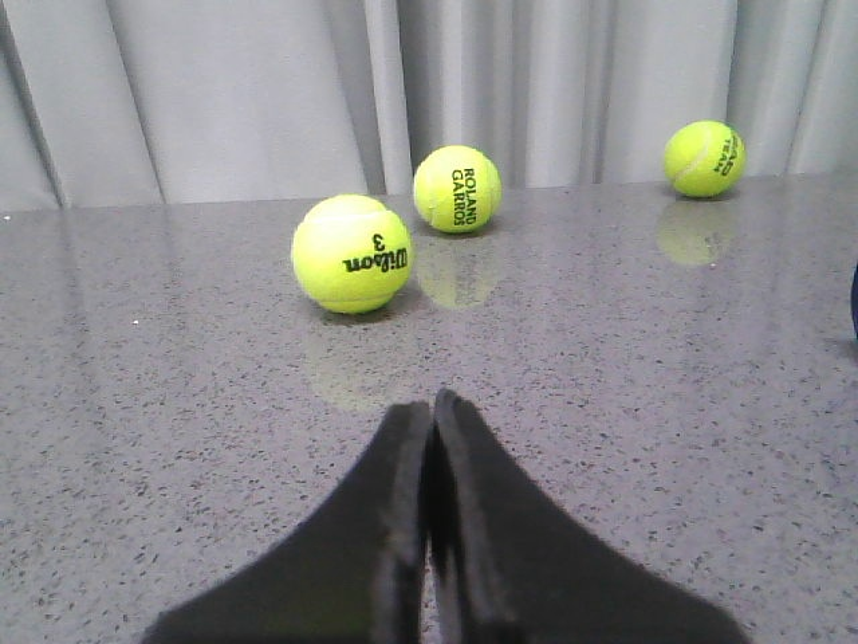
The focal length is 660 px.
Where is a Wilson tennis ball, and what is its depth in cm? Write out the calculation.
Pixel: (350, 242)
Edge pixels: (291, 254), (410, 254)
Size in the image = 410 - 291 = 119 px
Actual size ≈ 6.6 cm
Distance = focal length * actual size / size in the image = 660 * 6.6 / 119 = 36.6 cm
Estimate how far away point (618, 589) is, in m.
0.06
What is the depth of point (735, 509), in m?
0.22
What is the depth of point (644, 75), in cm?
62.0
